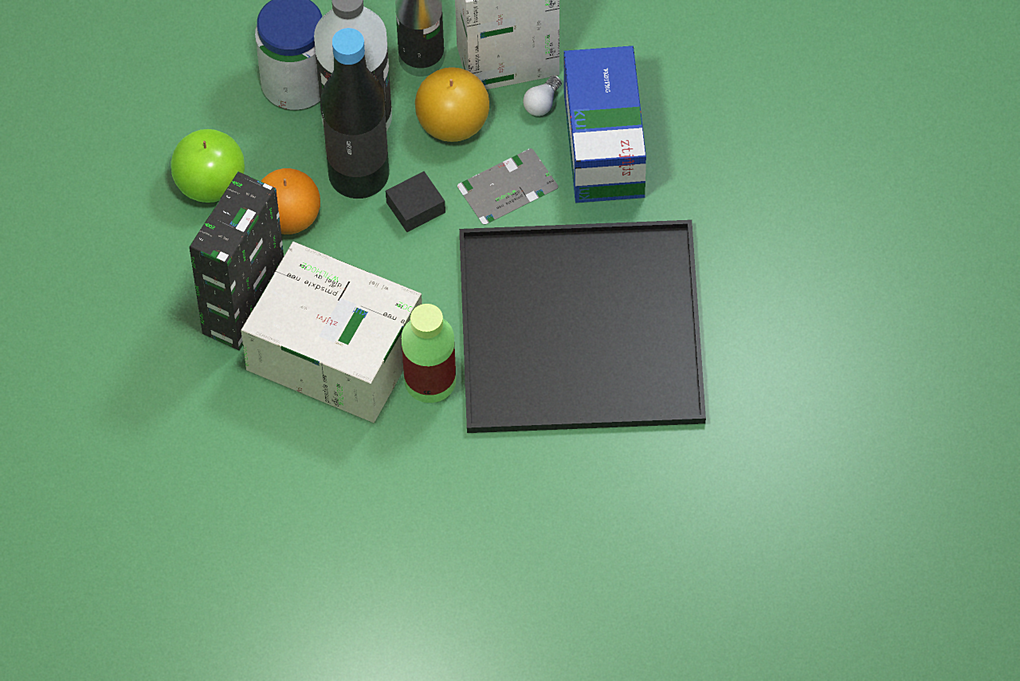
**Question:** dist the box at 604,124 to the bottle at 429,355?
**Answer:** 0.31 m.

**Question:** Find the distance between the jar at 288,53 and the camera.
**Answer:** 4.05 m.

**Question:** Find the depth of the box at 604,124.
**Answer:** 4.04 m.

